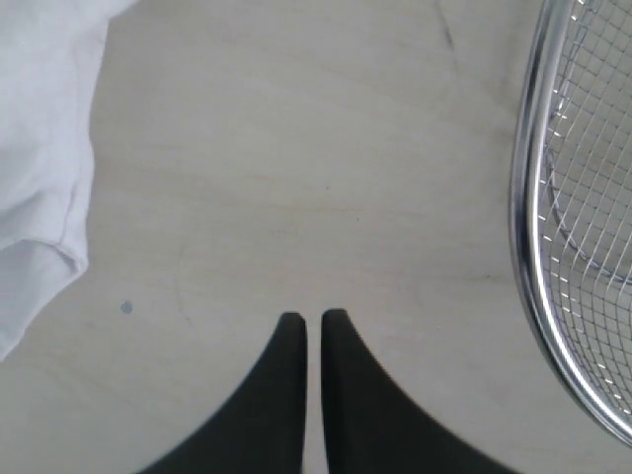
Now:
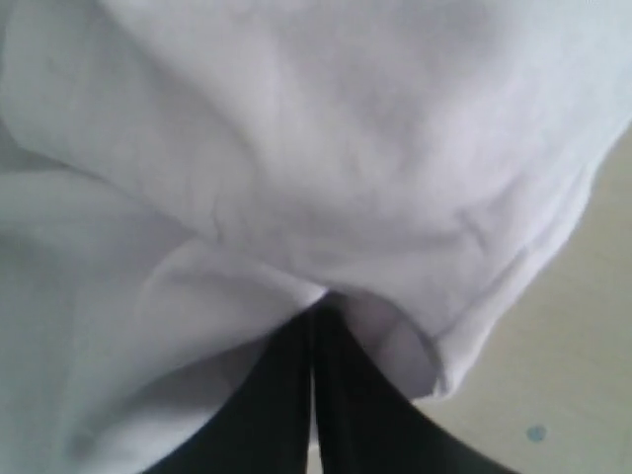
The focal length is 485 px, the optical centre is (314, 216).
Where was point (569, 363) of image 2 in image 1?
[126, 258]
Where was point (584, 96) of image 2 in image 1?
[56, 100]
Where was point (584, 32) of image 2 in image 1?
[39, 67]
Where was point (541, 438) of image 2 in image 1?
[129, 311]
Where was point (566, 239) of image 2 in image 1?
[83, 180]
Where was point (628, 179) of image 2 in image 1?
[110, 141]
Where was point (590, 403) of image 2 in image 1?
[147, 279]
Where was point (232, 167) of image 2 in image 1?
out of view
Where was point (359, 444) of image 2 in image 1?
on the gripper
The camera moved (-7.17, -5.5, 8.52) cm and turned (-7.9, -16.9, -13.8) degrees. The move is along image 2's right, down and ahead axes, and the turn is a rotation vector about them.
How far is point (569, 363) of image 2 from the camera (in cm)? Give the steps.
Match in image 1: (126, 258)
Lens distortion: small
Without the rotation = (126, 258) rotated by (7.9, 16.9, 13.8) degrees = (280, 164)
Shift in x = 280 - 569 = -289 px
Pixels from centre = 280 - 314 = -34 px
Depth = (focal length * move right - pixels from centre * move ahead) / shift = (485 * (-7.17) - (-34) * 8.52) / (-289) = (-3477.45 - (-289.68)) / (-289) = -3187.77 / (-289) = 11.0 cm
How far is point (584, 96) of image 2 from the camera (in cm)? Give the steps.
Match in image 1: (56, 100)
Lens distortion: small
Without the rotation = (56, 100) rotated by (7.9, 16.9, 13.8) degrees = (250, 2)
Shift in x = 250 - 584 = -334 px
Pixels from centre = 250 - 314 = -64 px
Depth = (focal length * move right - pixels from centre * move ahead) / shift = (485 * (-7.17) - (-64) * 8.52) / (-334) = (-3477.45 - (-545.28)) / (-334) = -2932.17 / (-334) = 8.8 cm
